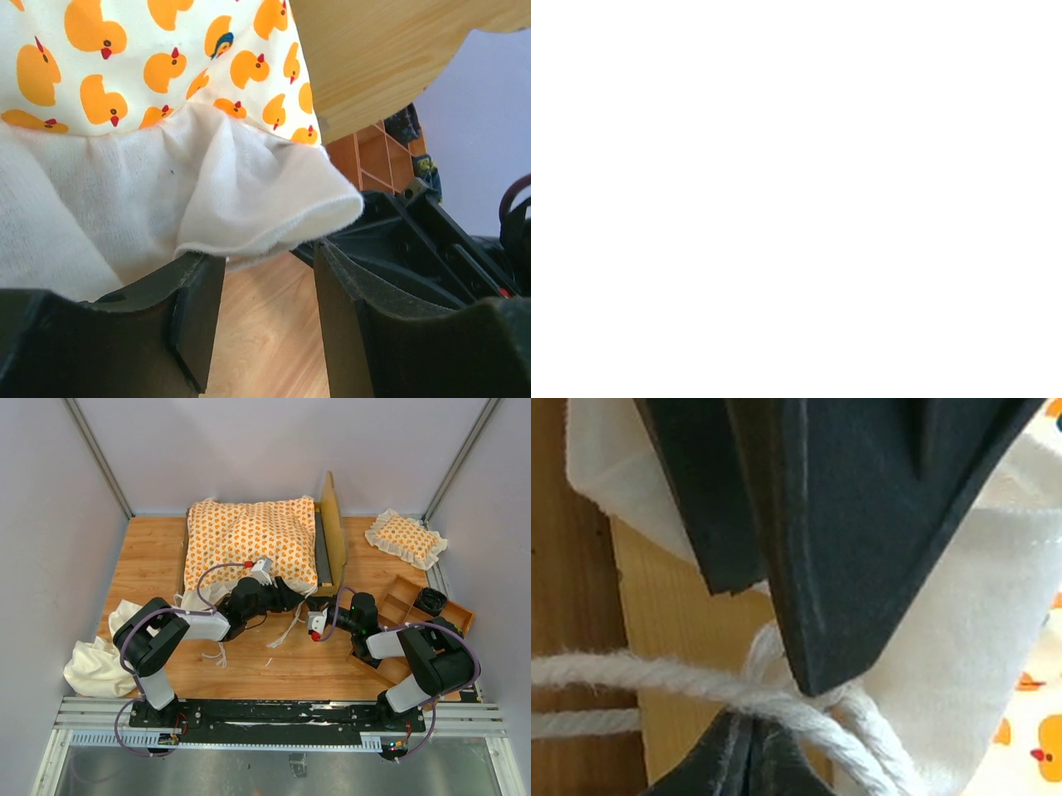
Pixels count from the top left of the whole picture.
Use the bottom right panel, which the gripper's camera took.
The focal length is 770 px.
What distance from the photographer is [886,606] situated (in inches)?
4.50

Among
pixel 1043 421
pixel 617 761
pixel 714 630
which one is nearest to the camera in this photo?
pixel 714 630

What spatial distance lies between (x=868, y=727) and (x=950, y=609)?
0.025m

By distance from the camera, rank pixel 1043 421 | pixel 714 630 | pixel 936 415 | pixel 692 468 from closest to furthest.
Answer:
pixel 936 415 → pixel 692 468 → pixel 714 630 → pixel 1043 421

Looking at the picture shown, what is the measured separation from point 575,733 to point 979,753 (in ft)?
0.446

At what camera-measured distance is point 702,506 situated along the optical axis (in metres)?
0.143

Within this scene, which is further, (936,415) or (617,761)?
(617,761)

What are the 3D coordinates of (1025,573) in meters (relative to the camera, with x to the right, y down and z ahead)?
(0.039, -0.004, 0.133)

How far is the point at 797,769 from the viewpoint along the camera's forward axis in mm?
104

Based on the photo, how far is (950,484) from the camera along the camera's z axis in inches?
4.14

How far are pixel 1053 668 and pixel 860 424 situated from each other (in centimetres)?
11.4

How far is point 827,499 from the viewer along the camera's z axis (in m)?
0.099

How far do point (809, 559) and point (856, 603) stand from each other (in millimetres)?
12

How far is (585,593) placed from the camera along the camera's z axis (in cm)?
25.4

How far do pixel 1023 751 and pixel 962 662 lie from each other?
4.7cm

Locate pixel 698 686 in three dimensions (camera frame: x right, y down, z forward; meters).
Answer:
(-0.018, 0.016, 0.141)

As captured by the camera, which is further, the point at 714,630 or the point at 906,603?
the point at 714,630

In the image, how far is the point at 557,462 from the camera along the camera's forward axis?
25.7 cm

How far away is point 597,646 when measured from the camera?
0.252 meters

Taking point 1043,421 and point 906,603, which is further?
point 1043,421

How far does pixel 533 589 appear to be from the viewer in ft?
0.774

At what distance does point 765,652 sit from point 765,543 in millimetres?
47

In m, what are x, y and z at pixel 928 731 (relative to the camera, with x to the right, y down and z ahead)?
(0.025, 0.025, 0.143)
